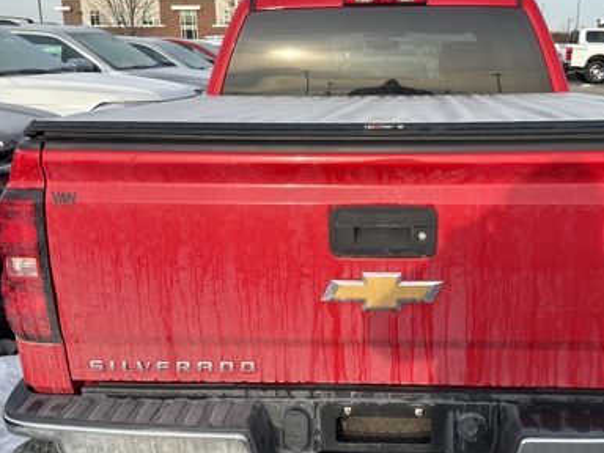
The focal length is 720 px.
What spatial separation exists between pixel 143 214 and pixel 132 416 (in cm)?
59

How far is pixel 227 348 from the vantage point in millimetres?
2156

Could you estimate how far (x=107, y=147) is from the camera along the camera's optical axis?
6.90 ft

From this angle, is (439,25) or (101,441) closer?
(101,441)

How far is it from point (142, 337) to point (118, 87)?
6.43 meters

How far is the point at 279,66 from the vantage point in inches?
158

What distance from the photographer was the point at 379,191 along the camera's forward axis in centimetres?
200

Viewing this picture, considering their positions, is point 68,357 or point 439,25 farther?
point 439,25

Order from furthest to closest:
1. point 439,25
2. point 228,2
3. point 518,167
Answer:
point 228,2 → point 439,25 → point 518,167

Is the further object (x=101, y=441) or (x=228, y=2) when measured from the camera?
(x=228, y=2)

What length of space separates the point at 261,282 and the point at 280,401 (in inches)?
14.5

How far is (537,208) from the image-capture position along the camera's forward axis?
1940mm

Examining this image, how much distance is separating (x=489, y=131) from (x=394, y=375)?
0.75 metres

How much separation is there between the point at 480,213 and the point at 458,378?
50 centimetres

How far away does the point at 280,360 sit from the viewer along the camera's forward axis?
214 cm

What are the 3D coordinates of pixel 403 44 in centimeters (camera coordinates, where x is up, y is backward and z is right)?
(99, -395, 56)

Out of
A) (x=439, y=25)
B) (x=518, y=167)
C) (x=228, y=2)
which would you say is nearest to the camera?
(x=518, y=167)

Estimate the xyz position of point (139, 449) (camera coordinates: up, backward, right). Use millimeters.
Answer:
(-637, -2106, -463)

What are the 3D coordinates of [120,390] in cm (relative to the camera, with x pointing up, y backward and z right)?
(-50, -224, -55)

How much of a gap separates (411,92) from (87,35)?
29.4 ft

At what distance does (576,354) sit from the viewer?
79.5 inches

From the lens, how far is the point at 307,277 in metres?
2.05

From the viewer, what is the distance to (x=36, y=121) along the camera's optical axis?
221 centimetres
